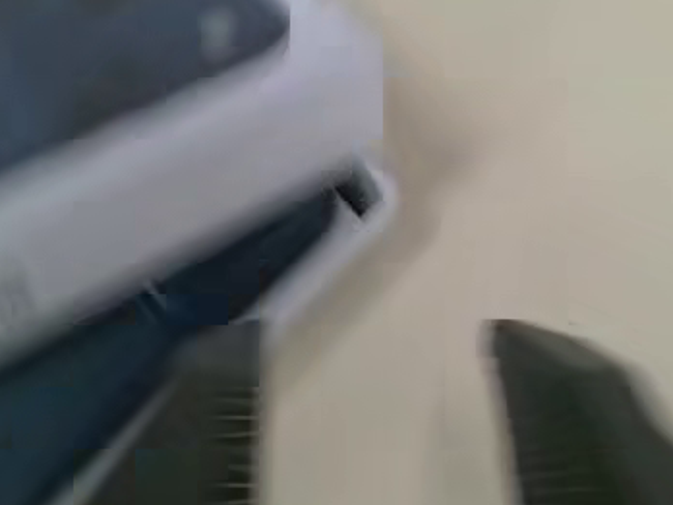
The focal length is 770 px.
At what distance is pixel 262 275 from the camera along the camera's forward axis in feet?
0.446

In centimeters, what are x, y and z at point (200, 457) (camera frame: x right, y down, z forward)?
(-1.2, 1.8, 6.6)

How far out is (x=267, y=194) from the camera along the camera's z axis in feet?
0.427

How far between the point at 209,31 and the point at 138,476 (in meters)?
0.085

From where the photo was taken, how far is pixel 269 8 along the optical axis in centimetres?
13.2

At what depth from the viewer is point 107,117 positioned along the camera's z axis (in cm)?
11.8

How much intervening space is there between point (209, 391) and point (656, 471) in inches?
1.66

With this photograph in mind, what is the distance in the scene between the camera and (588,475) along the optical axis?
0.071m

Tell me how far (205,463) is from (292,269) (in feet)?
0.247

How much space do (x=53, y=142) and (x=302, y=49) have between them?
42 millimetres

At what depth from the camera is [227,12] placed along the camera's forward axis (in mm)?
131

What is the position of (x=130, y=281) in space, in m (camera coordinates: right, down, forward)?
(-0.033, 0.005, 0.121)

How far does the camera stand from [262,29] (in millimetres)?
129

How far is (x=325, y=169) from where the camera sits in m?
0.137

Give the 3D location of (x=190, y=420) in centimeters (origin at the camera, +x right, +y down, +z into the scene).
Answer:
(-1.4, 1.6, 7.1)

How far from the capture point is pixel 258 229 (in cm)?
13.6
